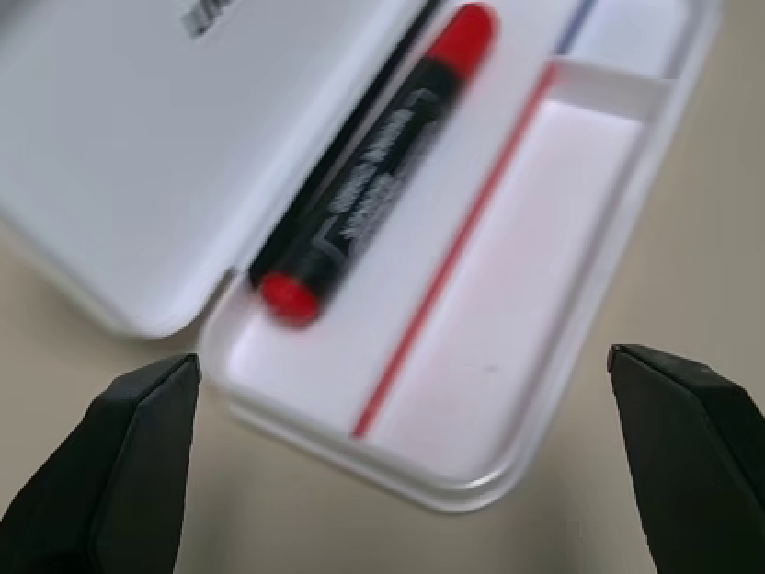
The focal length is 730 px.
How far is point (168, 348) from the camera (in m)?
0.196
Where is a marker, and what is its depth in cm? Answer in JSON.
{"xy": [350, 214], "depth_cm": 19.7}
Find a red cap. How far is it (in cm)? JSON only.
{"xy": [460, 48], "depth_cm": 22.5}
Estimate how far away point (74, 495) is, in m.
0.086
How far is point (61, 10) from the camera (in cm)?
15.6
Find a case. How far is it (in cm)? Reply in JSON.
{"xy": [129, 81], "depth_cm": 17.1}
